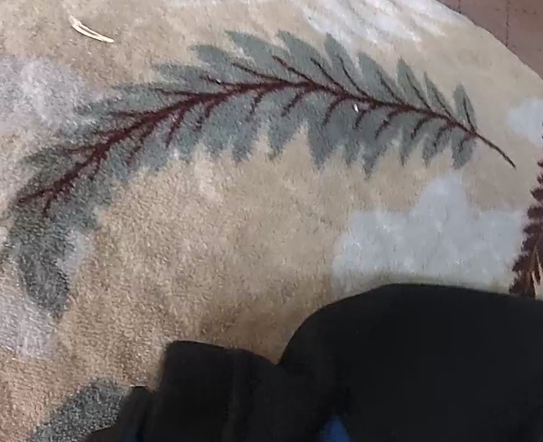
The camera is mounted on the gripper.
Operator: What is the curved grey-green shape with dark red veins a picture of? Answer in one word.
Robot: Leaf
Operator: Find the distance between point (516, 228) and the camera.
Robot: 19.3 cm
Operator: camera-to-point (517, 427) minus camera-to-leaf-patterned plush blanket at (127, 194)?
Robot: 3.3 cm
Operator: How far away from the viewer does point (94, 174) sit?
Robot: 11.7 cm
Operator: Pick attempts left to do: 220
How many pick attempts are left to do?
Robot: There are 220 pick attempts left to do.
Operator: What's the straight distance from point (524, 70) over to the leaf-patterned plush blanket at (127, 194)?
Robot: 26.8 cm
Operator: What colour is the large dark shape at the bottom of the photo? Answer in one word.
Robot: Black
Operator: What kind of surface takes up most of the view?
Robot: It is a soft, plush beige fabric with a leaf pattern on it.
